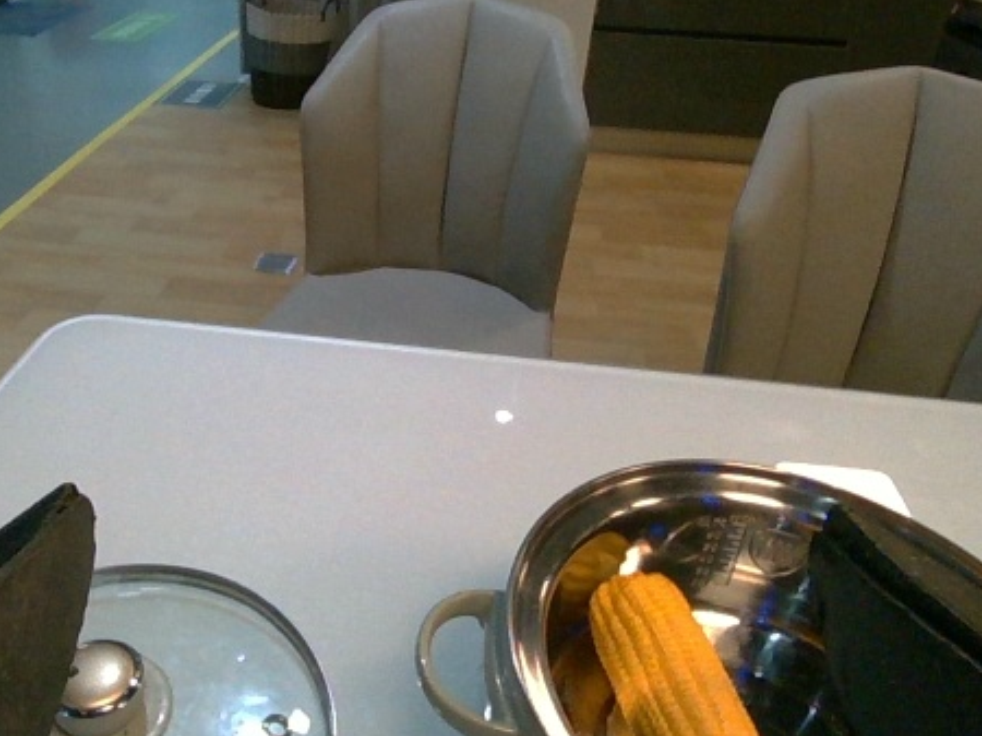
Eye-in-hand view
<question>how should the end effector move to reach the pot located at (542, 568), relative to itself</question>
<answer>Right: 0.070 meters, down: 0.215 meters, forward: 0.210 meters</answer>
